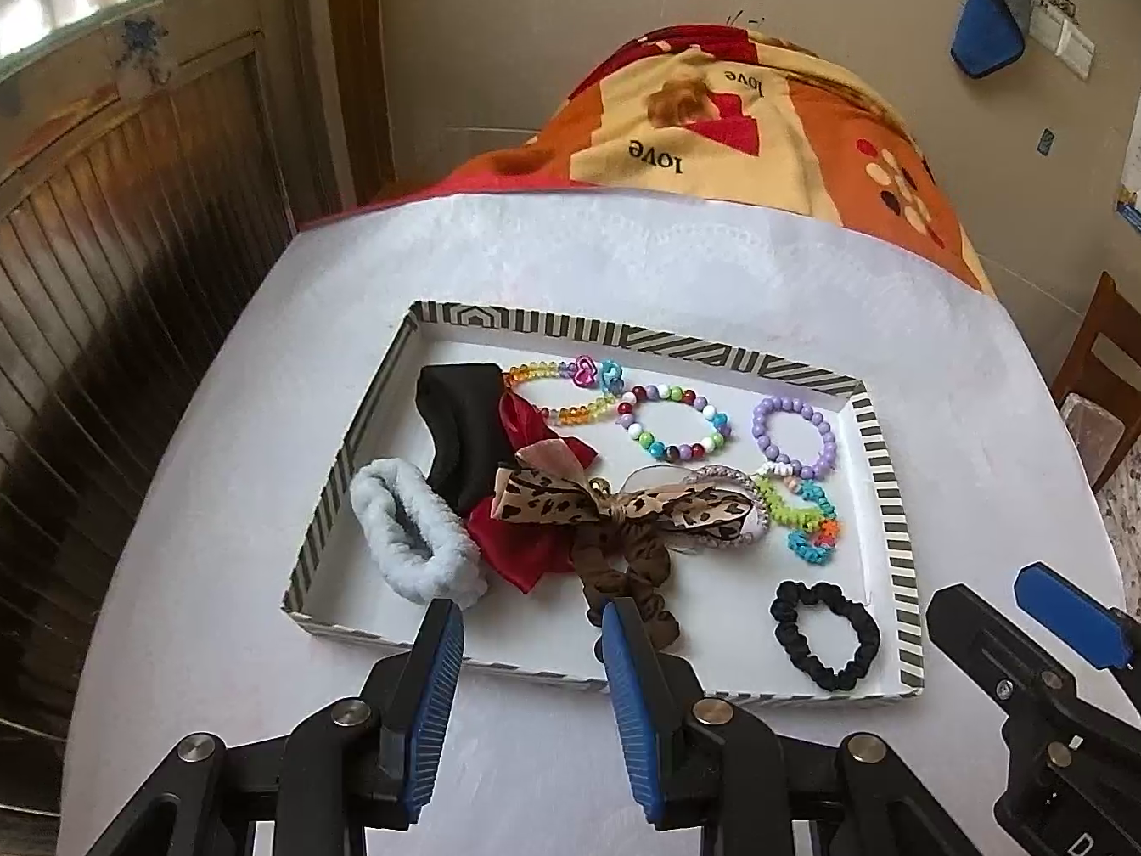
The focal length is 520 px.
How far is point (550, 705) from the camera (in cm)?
23.6
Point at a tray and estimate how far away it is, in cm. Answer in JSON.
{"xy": [720, 593], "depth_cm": 27.1}
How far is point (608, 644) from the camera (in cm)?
11.3
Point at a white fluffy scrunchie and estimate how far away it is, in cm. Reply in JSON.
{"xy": [428, 559], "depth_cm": 23.1}
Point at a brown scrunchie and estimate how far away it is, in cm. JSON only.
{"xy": [598, 543], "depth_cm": 25.8}
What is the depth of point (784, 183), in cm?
39.1
